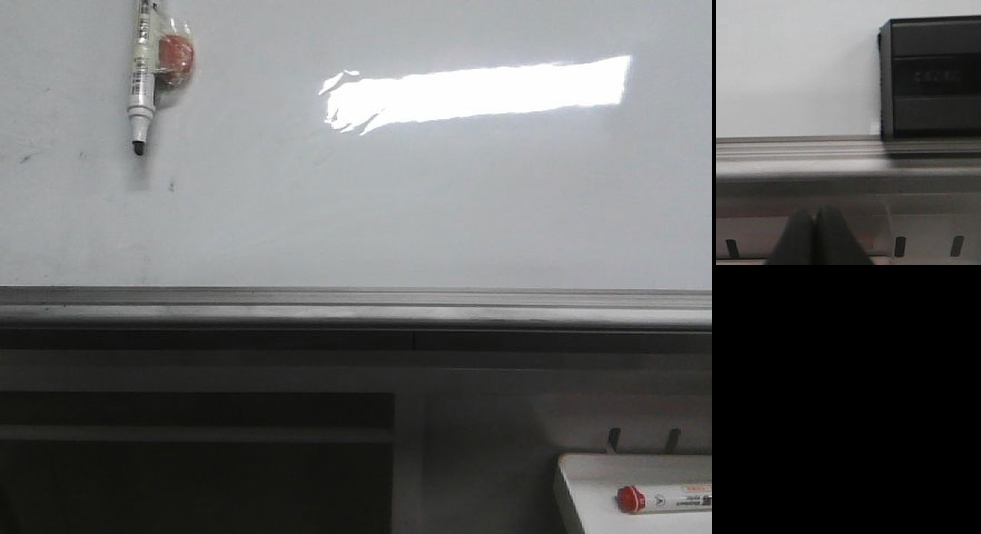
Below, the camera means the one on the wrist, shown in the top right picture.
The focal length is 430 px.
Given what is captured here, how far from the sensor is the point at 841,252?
0.293 ft

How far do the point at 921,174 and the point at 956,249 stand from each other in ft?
0.455

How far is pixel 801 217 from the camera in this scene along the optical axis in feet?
0.344

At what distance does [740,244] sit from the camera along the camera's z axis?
317 millimetres

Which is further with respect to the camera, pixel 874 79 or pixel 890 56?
pixel 874 79

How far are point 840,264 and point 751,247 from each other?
9.98 inches

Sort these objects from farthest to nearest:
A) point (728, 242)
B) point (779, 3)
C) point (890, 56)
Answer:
point (728, 242), point (779, 3), point (890, 56)

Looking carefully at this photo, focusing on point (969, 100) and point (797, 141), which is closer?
point (969, 100)

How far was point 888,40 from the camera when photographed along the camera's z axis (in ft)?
0.602

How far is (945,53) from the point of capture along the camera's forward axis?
0.179m

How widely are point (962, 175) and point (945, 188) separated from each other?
0.016 m

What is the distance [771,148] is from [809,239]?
0.115 metres

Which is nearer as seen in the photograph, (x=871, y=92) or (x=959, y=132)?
(x=959, y=132)

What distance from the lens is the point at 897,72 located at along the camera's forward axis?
7.09 inches

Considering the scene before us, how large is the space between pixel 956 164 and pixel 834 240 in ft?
0.388

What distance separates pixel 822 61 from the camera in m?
0.203

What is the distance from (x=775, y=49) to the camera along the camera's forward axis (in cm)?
20.3

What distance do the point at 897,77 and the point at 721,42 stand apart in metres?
0.086

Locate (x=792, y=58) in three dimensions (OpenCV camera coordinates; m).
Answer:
(-0.027, -0.035, 0.203)

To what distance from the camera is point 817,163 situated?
202 mm

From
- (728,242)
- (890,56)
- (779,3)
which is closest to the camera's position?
(890,56)

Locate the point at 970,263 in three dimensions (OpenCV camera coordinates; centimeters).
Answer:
(8.9, 9.6, 33.3)

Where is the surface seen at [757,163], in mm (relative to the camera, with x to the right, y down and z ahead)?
(-43, 14, 203)
